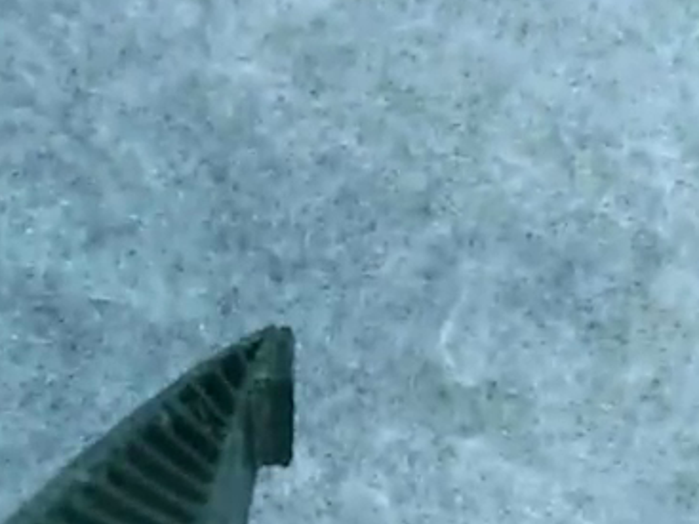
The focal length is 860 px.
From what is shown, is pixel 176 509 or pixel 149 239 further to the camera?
pixel 149 239

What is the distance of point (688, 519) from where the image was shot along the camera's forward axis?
14.4cm

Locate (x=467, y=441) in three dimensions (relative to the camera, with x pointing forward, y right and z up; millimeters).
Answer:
(144, 19, -29)

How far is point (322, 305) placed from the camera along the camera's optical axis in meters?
0.145

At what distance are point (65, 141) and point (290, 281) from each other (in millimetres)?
46

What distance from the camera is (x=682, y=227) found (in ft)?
0.481

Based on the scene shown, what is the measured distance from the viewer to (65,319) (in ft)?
0.476

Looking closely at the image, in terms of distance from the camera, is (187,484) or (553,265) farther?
(553,265)

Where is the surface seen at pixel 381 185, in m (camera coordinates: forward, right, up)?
(0.147, 0.006, 0.013)

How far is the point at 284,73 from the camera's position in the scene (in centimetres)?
14.9

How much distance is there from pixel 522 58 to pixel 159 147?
2.59 inches

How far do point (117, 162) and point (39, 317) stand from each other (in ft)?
0.094

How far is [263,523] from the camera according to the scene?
14.2 centimetres

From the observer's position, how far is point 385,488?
0.143 m

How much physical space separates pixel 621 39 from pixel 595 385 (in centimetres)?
6.1

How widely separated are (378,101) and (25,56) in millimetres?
62

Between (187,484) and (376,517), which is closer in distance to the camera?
(187,484)

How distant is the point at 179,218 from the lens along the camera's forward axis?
147mm

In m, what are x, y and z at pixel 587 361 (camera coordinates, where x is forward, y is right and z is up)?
(0.145, 0.040, -0.016)

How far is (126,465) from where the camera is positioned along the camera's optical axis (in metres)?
0.096
